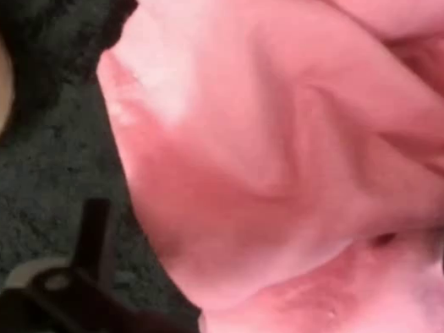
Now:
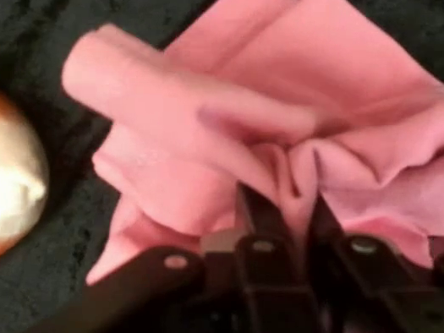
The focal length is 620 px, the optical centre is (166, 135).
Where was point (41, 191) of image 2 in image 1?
out of view
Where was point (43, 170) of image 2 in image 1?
out of view
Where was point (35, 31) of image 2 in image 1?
out of view
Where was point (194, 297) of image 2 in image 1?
on the gripper
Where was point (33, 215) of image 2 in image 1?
out of view
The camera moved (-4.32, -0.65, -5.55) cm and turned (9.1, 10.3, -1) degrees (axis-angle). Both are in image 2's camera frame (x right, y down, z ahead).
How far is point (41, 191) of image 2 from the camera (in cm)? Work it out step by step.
Match in image 1: out of view, so can't triangulate
Depth ≈ 23.5 cm
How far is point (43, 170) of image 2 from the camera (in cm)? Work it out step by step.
Match in image 1: out of view, so can't triangulate
Depth ≈ 23.9 cm
